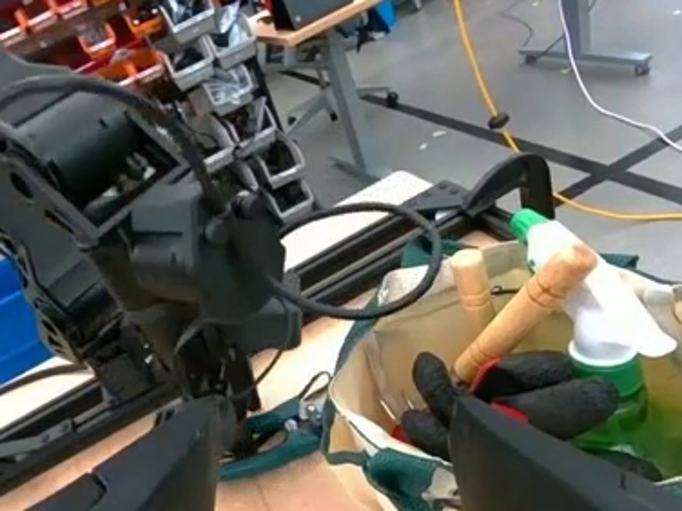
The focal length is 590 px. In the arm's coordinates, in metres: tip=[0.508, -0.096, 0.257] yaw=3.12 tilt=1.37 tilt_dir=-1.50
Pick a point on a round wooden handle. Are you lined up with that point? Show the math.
Round wooden handle: at (559, 276)
Going straight down, the gripper lands: below the image
Gap right in the image ~ 0.080 m
Gap up in the image ~ 0.124 m
Image right, in the arm's axes = (cos(yaw), sin(yaw)) = (cos(3.12), sin(3.12)) = (-1.000, 0.022)
Image up, in the arm's axes = (-sin(yaw), cos(yaw)) = (-0.022, -1.000)
Move = gap right * image right + gap up * image up = 0.080 * (-1.000, 0.022) + 0.124 * (-0.022, -1.000) = (-0.083, -0.122) m
Goal = tip + move = (0.508, -0.096) + (-0.083, -0.122) = (0.425, -0.218) m
Length of the move = sqrt((-0.083)**2 + (-0.122)**2) = 0.148 m
Lined up (within 0.02 m)? 0.148 >= 0.02, so no
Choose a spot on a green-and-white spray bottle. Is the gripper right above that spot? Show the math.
Green-and-white spray bottle: at (648, 430)
Going straight down, the gripper lands: below the image
Gap right in the image ~ 0.107 m
Gap up in the image ~ 0.122 m
Image right, in the arm's axes = (cos(yaw), sin(yaw)) = (cos(3.12), sin(3.12)) = (-1.000, 0.022)
Image up, in the arm's axes = (-sin(yaw), cos(yaw)) = (-0.022, -1.000)
Move = gap right * image right + gap up * image up = 0.107 * (-1.000, 0.022) + 0.122 * (-0.022, -1.000) = (-0.110, -0.120) m
Goal = tip + move = (0.508, -0.096) + (-0.110, -0.120) = (0.398, -0.216) m
Length of the move = sqrt((-0.110)**2 + (-0.120)**2) = 0.163 m
Lined up (within 0.02 m)? 0.163 >= 0.02, so no
